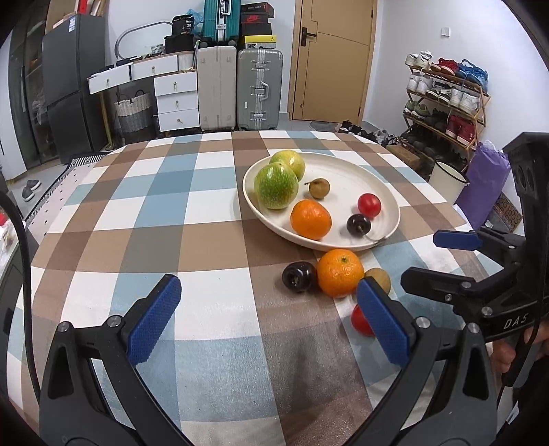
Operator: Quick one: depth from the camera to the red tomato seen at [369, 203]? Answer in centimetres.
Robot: 23.0 centimetres
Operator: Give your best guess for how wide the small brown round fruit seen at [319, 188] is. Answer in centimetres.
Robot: 2.8 centimetres
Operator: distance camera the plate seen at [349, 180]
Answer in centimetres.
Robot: 30.7 centimetres
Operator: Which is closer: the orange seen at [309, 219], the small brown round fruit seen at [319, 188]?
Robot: The orange
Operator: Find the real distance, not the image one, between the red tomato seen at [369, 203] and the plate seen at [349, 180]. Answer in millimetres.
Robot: 87 millimetres
